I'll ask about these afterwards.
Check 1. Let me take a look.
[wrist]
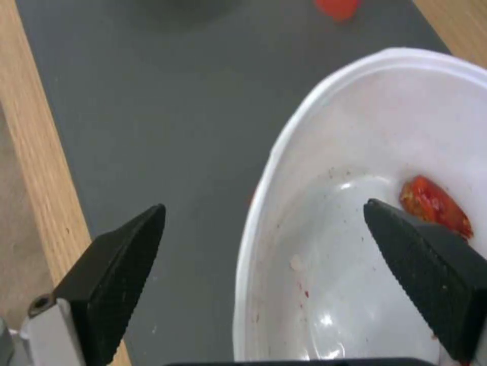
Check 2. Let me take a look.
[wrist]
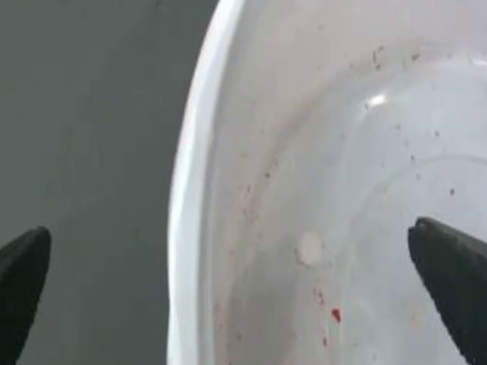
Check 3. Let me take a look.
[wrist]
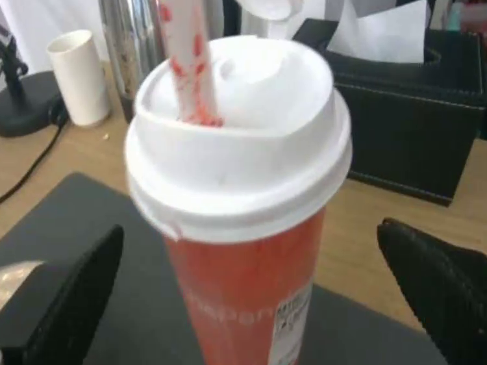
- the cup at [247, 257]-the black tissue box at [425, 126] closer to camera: cup
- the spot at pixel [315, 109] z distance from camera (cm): 10.4
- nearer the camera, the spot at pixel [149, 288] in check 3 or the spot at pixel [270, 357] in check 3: spot at pixel [270, 357] in check 3
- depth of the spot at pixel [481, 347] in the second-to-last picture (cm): 10.2
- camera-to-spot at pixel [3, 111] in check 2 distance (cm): 15.6
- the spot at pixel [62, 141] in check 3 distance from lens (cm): 49.0
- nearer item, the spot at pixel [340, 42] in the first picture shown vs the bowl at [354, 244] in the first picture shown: bowl at [354, 244] in the first picture shown
